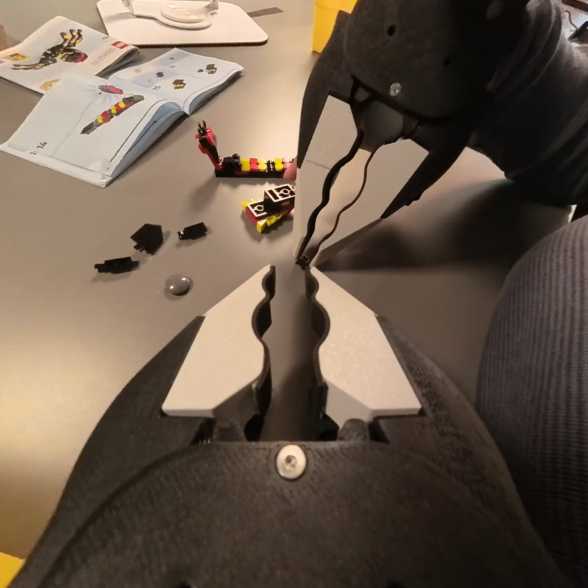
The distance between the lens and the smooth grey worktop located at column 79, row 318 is 156 mm.
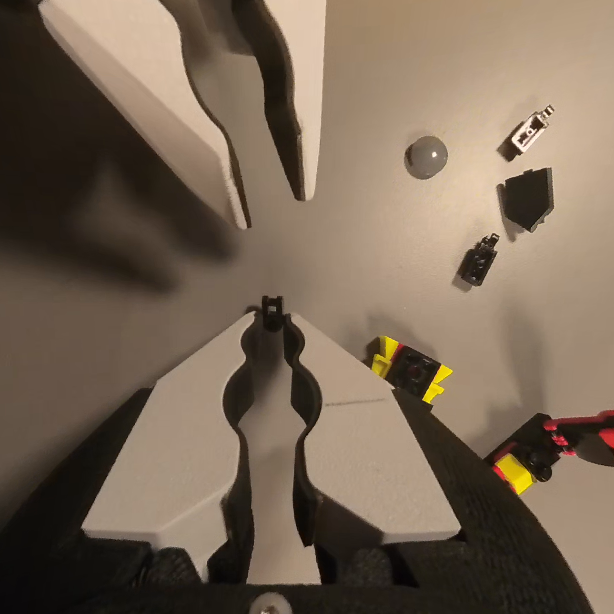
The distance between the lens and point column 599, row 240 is 186 mm.
